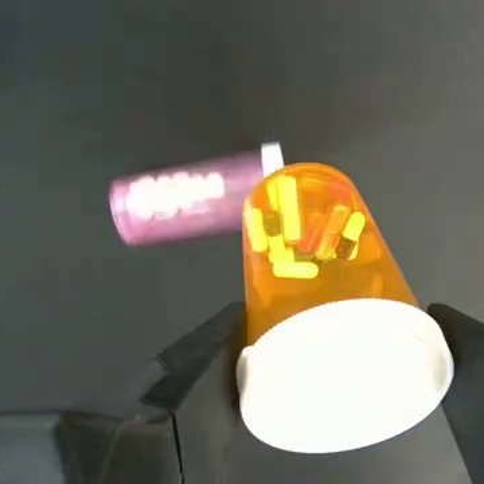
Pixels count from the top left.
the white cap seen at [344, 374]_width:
42 mm.
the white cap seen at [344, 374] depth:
85 mm.
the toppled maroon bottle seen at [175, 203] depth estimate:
156 mm.
